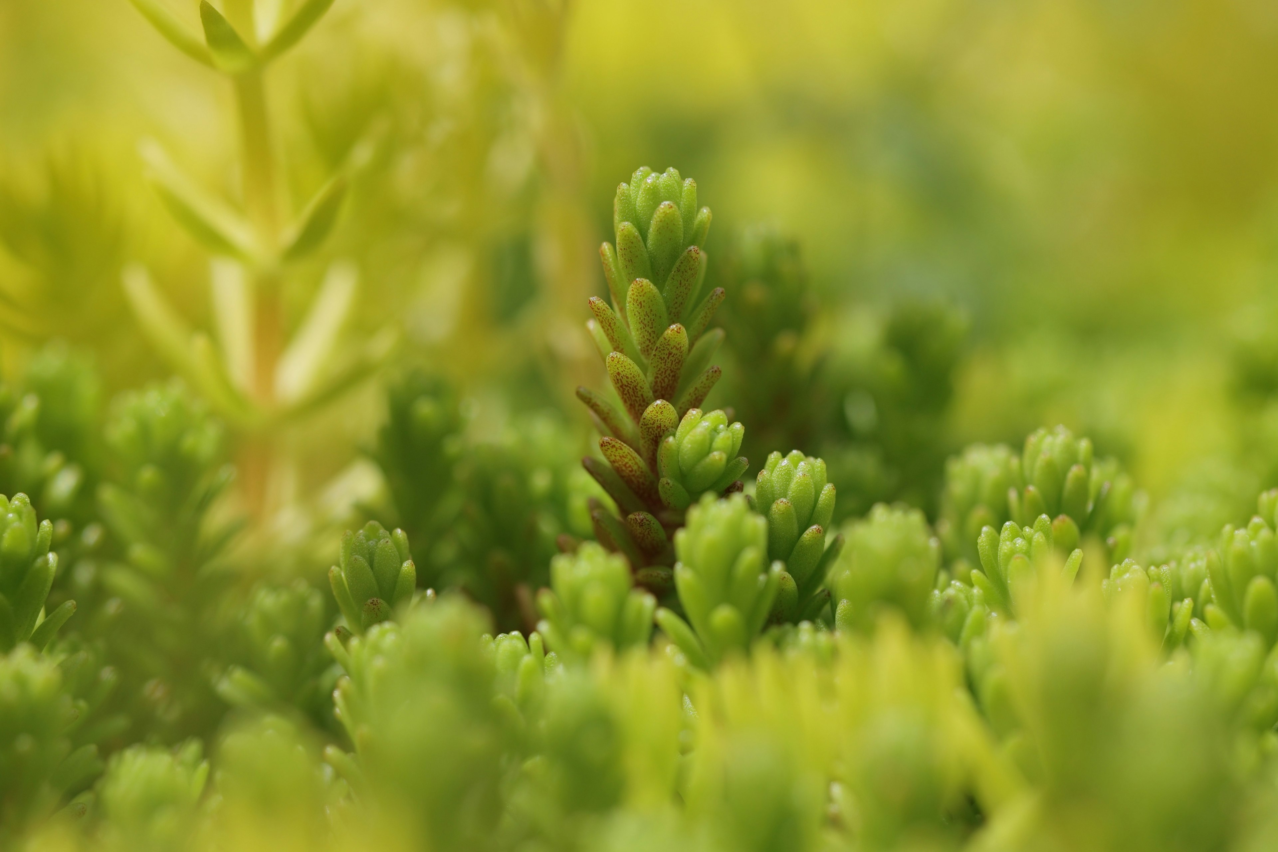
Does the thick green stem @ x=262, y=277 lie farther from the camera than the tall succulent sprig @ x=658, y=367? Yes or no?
Yes.
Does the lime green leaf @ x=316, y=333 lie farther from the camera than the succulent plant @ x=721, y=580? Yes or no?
Yes.
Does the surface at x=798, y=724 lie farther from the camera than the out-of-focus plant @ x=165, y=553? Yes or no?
No.
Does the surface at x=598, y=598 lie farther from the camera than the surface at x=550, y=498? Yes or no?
No.
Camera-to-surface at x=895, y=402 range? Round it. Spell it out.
Thirteen centimetres.
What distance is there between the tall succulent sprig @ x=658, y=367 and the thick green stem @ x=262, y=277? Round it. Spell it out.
Four centimetres.
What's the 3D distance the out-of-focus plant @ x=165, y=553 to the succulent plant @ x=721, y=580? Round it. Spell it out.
Four centimetres.
